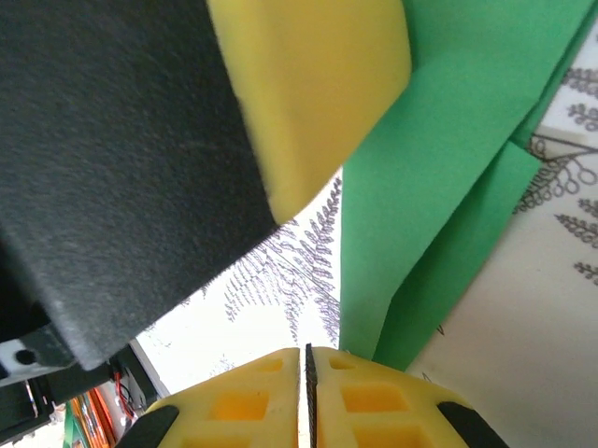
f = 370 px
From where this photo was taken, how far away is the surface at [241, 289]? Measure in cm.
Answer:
Roughly 14.1 centimetres from the viewpoint.
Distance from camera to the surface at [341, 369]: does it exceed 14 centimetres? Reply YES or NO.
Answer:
NO
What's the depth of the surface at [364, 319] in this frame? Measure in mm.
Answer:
Roughly 89 millimetres from the viewpoint.
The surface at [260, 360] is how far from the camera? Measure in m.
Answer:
Approximately 0.081 metres.
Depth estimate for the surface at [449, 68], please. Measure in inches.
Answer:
Approximately 2.4 inches.
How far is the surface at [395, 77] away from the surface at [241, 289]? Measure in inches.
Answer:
I'd say 4.1 inches.
